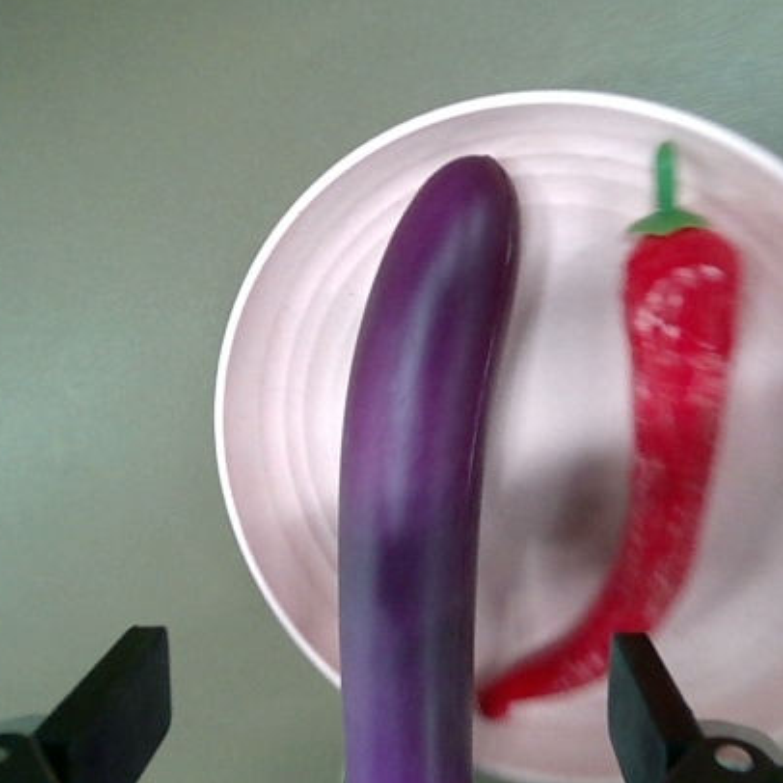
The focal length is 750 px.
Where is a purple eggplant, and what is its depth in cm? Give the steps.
Location: (425, 413)
Edges: (340, 480), (480, 492)
Apparent size = sqrt((480 - 340)^2 + (492 - 480)^2) = 141 px
Physical size: about 3.7 cm
Distance = focal length * physical size / apparent size = 750 * 3.7 / 141 = 19.7 cm
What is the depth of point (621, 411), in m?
0.214
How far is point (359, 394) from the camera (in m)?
0.194
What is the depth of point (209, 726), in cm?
29.2
